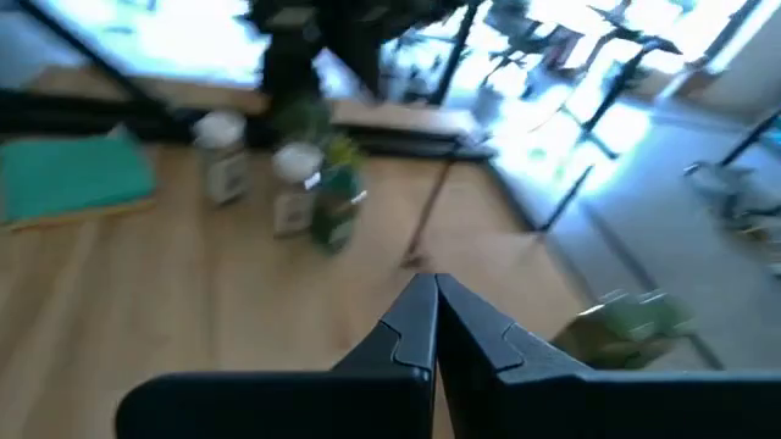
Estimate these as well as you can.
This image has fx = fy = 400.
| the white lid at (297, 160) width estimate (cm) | 5.3 |
